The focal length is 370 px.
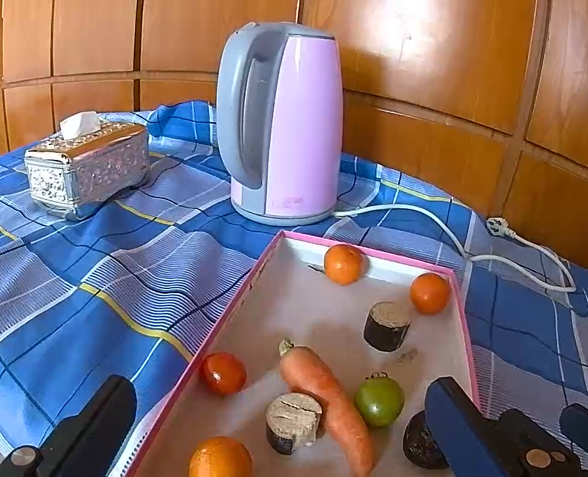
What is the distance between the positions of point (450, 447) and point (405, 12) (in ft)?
1.953

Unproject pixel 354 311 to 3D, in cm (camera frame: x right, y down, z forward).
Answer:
(5.5, 6.6, 32.6)

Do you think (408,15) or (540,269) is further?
(408,15)

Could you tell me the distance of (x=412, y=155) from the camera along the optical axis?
1.904 ft

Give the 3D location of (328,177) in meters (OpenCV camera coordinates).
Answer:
(0.044, -0.078, 0.458)

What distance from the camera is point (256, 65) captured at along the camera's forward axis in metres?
0.374

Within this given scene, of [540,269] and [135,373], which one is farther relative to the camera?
[540,269]

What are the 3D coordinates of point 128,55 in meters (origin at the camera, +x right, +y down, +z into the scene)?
(-0.370, -0.429, 0.705)

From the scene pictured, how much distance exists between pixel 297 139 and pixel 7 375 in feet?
1.225

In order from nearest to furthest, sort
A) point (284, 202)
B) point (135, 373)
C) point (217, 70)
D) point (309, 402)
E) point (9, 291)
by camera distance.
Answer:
1. point (309, 402)
2. point (135, 373)
3. point (9, 291)
4. point (284, 202)
5. point (217, 70)

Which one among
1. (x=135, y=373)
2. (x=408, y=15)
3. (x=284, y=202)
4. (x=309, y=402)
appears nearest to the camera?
(x=309, y=402)

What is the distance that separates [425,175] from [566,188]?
25.4 cm

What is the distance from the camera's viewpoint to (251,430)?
20.7cm

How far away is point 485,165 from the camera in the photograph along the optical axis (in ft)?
1.757

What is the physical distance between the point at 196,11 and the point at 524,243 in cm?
72.8

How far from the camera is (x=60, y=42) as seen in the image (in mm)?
758

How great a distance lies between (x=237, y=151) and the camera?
0.373 metres

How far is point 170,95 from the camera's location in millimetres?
722

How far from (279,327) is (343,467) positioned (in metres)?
0.130

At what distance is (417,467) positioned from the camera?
190 mm

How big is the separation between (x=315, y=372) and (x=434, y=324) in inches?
6.08

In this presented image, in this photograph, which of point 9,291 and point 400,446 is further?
point 9,291

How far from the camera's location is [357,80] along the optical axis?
565 mm
